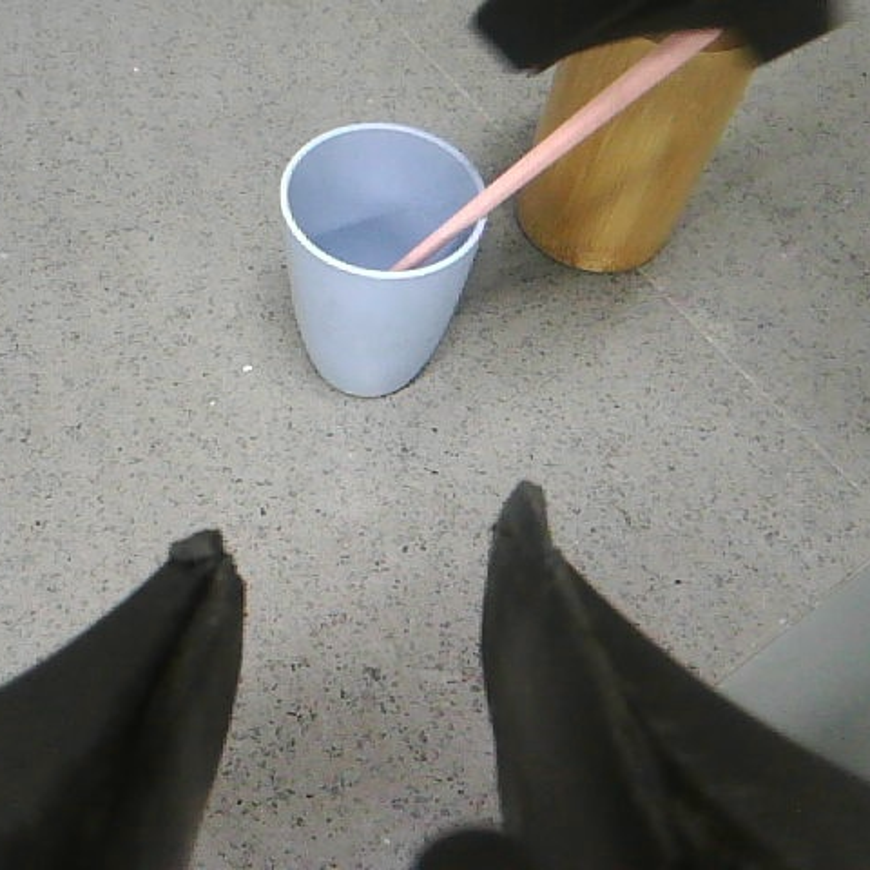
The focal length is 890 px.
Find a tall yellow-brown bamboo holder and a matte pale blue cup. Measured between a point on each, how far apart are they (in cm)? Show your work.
Tall yellow-brown bamboo holder: at (604, 209), depth ≈ 42.6 cm
Matte pale blue cup: at (367, 189), depth ≈ 37.6 cm
Offset in the image plane ≈ 11.3 cm
Depth offset = 42.6 - 37.6 = 5.0 cm
Total distance = sqrt(offset in the image plane^2 + depth offset^2) = sqrt(11.3^2 + 5.0^2) = 12.4 cm
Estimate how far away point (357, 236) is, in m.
0.398
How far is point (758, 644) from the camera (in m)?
0.365
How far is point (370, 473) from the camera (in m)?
0.391
